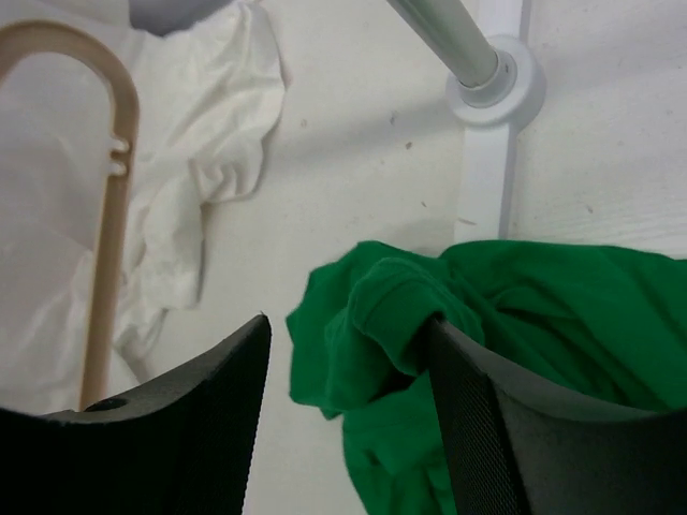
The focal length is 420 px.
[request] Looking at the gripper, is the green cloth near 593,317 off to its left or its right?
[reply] My answer: right.
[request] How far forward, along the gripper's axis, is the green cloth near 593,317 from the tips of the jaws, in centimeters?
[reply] Something like 4 cm.
